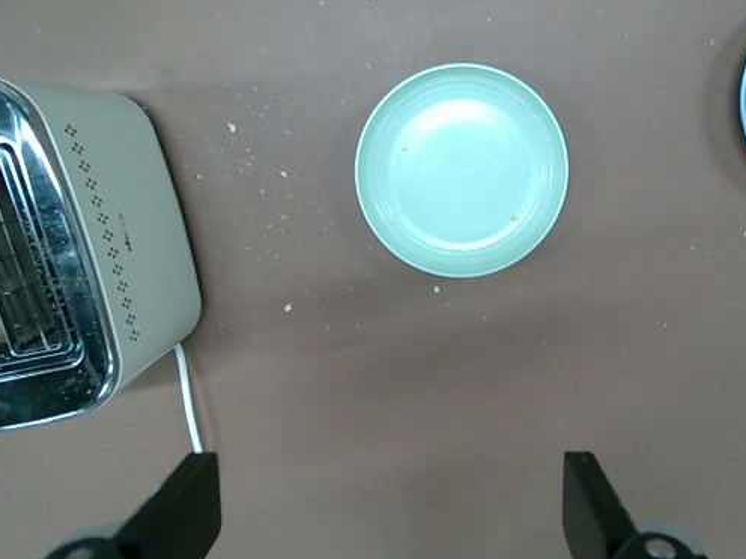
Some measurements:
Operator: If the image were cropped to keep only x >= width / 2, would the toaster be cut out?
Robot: yes
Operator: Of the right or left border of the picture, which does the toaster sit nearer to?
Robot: left
